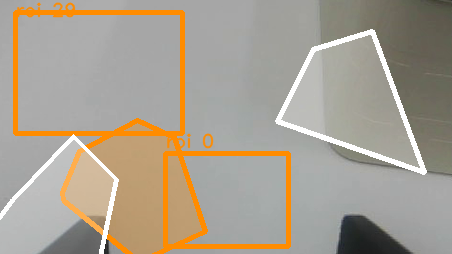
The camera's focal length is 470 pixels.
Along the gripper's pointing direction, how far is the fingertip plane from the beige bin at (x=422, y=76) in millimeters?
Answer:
240
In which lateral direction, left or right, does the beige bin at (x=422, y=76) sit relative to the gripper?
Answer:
right
